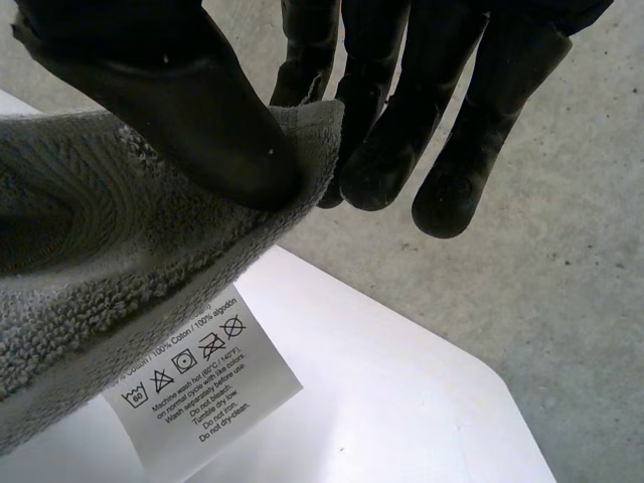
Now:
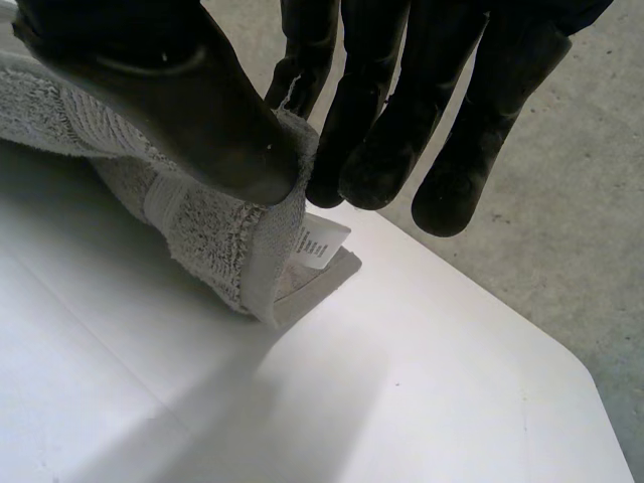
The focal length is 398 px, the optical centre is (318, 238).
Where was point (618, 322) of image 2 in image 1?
[519, 329]
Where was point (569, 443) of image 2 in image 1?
[501, 462]
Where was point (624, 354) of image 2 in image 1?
[527, 357]
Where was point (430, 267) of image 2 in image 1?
[350, 303]
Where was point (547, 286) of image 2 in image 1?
[457, 305]
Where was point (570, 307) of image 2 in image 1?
[478, 322]
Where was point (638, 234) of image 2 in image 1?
[524, 250]
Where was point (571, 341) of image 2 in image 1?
[483, 353]
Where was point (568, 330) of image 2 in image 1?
[480, 343]
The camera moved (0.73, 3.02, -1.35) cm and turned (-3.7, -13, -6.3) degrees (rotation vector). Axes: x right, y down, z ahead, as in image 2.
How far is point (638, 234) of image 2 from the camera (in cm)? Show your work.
Match in image 1: (524, 250)
Lens distortion: small
With the camera's turn undone = (524, 250) rotated by (3.7, 13, 6.3) degrees = (654, 256)
Disparity in y = 256 - 234 = 22 px
Pixels from centre = 256 - 238 = 18 px
Depth = (focal length * move down - pixels from centre * move ahead) / disparity = (398 * 3.02 - 18 * (-1.35)) / 22 = (1201.96 - (-24.3)) / 22 = 1226.26 / 22 = 55.7 cm
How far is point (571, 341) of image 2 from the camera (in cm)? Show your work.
Match in image 1: (483, 353)
Lens distortion: small
With the camera's turn undone = (483, 353) rotated by (3.7, 13, 6.3) degrees = (583, 363)
Disparity in y = 363 - 341 = 22 px
Pixels from centre = 363 - 238 = 125 px
Depth = (focal length * move down - pixels from centre * move ahead) / disparity = (398 * 3.02 - 125 * (-1.35)) / 22 = (1201.96 - (-168.75)) / 22 = 1370.71 / 22 = 62.3 cm
